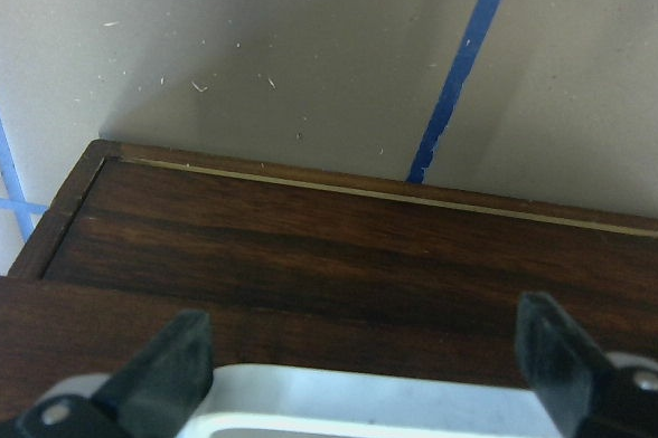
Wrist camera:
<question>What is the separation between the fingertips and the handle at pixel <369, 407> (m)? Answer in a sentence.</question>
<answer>The handle at pixel <369, 407> lies roughly 0.031m from the fingertips.</answer>
